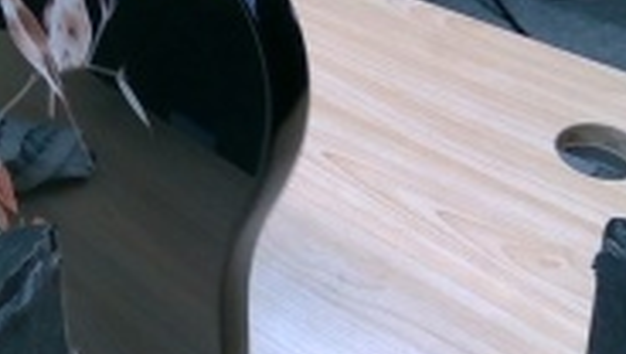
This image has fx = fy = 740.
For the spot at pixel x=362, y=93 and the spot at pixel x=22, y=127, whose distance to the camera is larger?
spot at pixel x=362, y=93

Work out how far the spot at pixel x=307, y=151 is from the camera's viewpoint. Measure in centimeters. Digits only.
43.0

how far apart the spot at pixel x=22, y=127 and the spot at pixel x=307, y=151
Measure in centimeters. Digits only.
20.7

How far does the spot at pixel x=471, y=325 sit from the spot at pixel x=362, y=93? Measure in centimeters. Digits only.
18.3

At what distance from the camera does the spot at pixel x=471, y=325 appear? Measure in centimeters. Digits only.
34.1

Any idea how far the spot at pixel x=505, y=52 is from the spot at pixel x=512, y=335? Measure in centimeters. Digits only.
23.3

